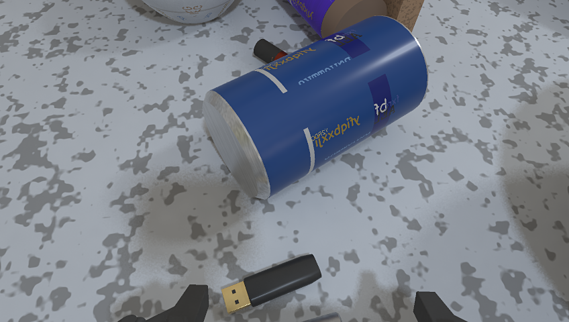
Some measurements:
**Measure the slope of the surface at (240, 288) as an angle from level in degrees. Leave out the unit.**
0

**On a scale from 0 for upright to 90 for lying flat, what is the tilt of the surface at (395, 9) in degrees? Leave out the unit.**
0

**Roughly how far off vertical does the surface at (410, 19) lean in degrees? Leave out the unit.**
0

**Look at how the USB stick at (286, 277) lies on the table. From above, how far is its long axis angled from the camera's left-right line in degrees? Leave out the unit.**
21

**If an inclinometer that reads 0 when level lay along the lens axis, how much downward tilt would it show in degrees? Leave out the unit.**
58

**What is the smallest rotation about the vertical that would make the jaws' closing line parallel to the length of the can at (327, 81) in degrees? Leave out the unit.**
37

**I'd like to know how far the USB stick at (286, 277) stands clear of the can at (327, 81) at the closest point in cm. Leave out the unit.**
3

